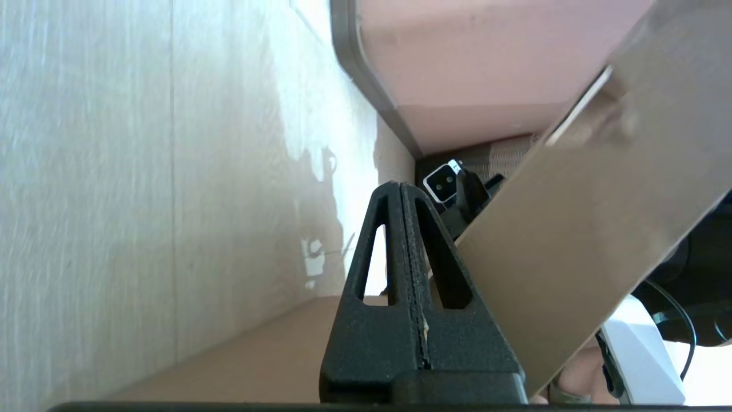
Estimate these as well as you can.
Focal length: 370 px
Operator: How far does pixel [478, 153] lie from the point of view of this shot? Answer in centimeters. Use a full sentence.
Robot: Measured from the camera, pixel [478, 153] is 105.2 cm away.
